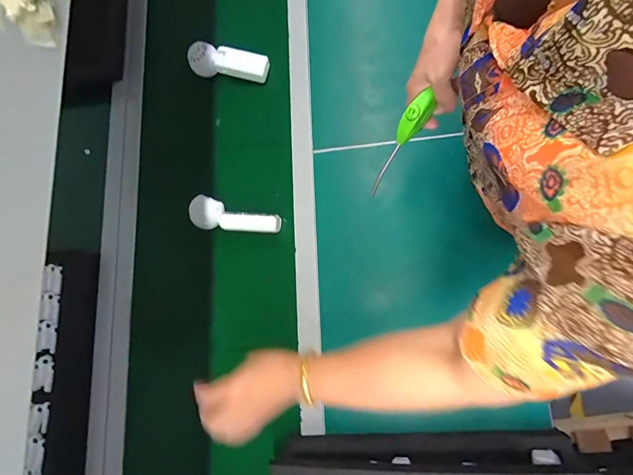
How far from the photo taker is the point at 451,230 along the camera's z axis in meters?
0.574

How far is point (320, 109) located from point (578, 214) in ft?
1.817

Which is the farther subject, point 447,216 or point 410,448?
point 447,216

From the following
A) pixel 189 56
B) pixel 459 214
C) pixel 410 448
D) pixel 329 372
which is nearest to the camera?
pixel 329 372

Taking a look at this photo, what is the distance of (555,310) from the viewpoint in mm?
171

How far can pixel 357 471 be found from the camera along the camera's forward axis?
447 mm

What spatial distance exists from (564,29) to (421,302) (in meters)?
0.475

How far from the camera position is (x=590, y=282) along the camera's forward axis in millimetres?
149

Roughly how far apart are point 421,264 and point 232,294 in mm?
361

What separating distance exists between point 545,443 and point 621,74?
519mm

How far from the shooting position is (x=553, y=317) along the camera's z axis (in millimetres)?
173

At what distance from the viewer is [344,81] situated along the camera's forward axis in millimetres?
657

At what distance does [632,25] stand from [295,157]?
0.521 meters

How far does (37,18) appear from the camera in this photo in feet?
0.495

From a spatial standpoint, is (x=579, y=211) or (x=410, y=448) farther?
(x=410, y=448)

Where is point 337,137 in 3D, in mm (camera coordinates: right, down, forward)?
(41, -196, 617)

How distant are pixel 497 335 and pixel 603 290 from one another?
0.082 metres

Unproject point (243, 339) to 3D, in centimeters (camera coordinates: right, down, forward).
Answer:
(-13.8, 19.2, 59.7)

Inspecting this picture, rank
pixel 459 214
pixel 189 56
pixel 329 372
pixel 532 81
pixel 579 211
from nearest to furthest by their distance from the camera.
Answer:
1. pixel 579 211
2. pixel 532 81
3. pixel 329 372
4. pixel 459 214
5. pixel 189 56

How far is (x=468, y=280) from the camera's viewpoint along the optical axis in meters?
0.540

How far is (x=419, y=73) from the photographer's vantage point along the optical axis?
15.37 inches

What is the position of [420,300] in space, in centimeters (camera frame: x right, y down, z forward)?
(18.9, 11.4, 57.0)
